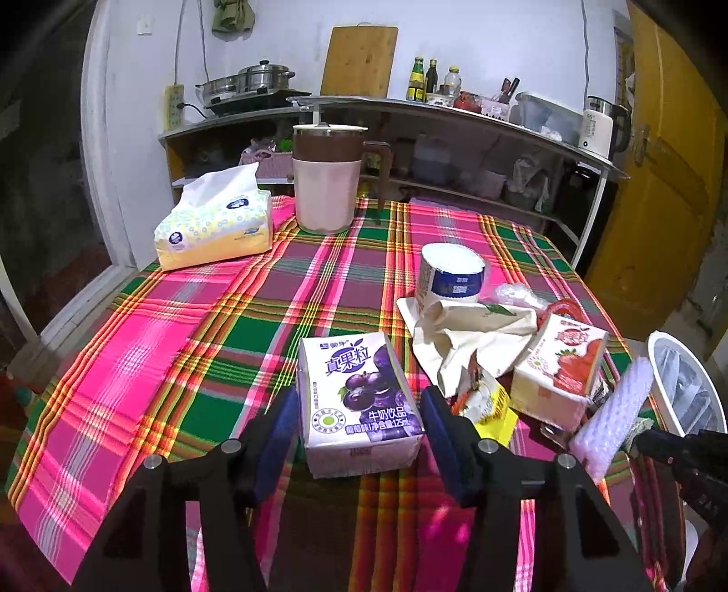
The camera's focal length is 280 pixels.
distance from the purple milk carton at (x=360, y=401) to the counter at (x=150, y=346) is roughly 18.0 cm
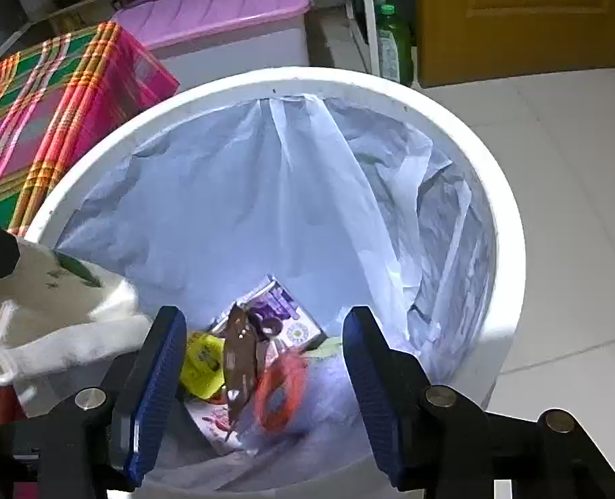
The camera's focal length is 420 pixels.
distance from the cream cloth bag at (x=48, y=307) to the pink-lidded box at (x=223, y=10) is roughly 86.6 cm
